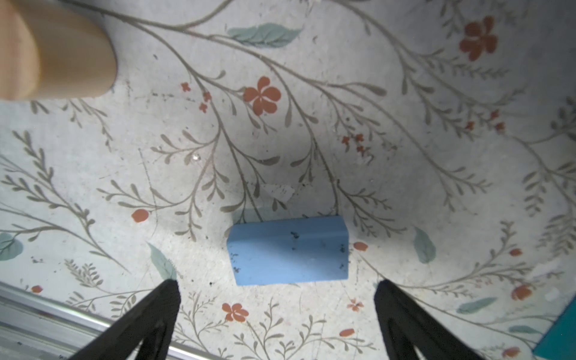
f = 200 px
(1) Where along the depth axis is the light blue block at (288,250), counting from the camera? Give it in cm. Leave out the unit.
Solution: 10.0
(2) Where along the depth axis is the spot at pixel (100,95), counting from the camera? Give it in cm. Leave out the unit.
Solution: 9.1
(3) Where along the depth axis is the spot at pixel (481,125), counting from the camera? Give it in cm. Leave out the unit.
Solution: 9.0
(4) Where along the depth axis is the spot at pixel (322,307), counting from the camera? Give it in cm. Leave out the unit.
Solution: 13.4
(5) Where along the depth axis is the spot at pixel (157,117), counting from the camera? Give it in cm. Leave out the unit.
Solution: 9.4
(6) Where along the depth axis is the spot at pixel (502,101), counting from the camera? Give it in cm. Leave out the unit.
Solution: 8.7
